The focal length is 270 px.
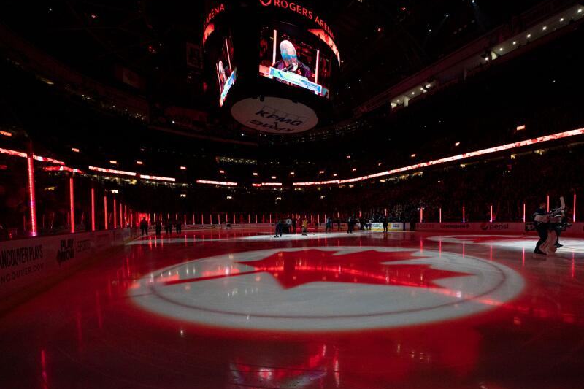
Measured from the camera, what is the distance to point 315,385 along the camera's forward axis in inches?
72.6

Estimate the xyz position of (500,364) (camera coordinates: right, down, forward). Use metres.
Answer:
(1.60, 1.31, 2.08)

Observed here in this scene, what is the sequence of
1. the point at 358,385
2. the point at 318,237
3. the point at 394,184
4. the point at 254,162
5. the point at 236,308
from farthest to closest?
the point at 254,162
the point at 394,184
the point at 318,237
the point at 236,308
the point at 358,385

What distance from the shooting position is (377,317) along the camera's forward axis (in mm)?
3087

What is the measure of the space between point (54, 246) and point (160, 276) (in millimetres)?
2611

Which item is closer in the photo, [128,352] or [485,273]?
[128,352]

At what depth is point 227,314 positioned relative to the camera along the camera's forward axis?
3286mm

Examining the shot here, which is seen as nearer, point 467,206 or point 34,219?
point 34,219

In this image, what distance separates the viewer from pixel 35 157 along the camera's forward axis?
18.6 feet

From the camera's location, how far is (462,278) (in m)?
5.00

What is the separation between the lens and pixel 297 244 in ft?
40.2

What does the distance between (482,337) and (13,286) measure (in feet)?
21.5

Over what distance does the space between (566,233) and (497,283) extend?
17.6m

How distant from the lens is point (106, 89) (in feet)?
95.0

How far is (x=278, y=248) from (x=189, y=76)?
22.5 meters

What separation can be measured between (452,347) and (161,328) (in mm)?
2867

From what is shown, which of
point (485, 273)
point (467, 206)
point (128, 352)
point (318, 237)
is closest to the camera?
point (128, 352)

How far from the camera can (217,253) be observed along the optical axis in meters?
9.37

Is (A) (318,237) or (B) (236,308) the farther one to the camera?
(A) (318,237)

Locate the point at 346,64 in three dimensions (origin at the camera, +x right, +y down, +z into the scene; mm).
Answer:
(5144, -12295, 25727)

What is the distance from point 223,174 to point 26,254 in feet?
132

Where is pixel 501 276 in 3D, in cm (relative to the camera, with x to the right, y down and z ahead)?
(397, 155, 514)

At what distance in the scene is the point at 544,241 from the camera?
798 cm
